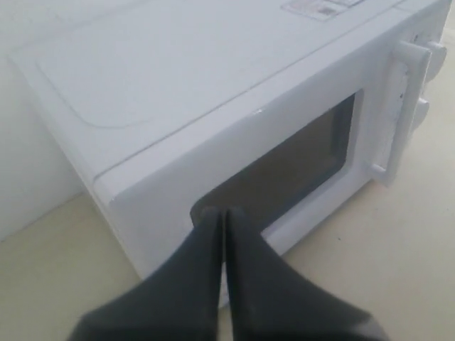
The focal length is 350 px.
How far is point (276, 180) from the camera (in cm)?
38.1
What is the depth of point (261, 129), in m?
0.304
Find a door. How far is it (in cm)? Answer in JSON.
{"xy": [234, 152], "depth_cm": 29.6}
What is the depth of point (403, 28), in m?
0.366
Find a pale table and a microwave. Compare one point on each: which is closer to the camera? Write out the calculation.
Pale table: pixel (398, 270), depth ≈ 44.5 cm
Microwave: pixel (178, 79), depth ≈ 33.9 cm
Comparison: 33.9 < 44.5
Closer: microwave
